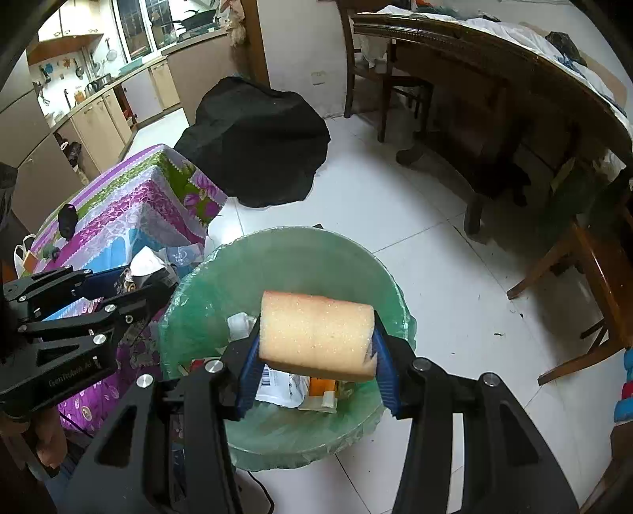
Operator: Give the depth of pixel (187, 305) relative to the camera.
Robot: 0.24 m
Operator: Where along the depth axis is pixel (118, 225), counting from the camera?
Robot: 0.28 m
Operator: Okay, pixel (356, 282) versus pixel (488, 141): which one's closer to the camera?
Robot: pixel (356, 282)
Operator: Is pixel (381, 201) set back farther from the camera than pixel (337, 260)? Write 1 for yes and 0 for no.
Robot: 1
